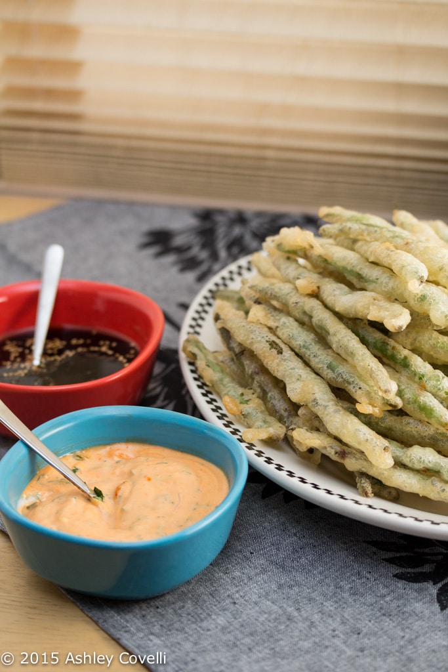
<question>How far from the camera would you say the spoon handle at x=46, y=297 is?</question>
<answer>approx. 560 mm</answer>
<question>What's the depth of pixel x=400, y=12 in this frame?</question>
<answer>approx. 735 mm</answer>
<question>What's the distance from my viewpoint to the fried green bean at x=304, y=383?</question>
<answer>approx. 467 mm</answer>
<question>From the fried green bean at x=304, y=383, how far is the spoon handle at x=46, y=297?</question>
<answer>approx. 163 mm</answer>
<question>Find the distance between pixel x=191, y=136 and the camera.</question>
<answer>approx. 823 mm</answer>
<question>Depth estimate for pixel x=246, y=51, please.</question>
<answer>approx. 783 mm</answer>
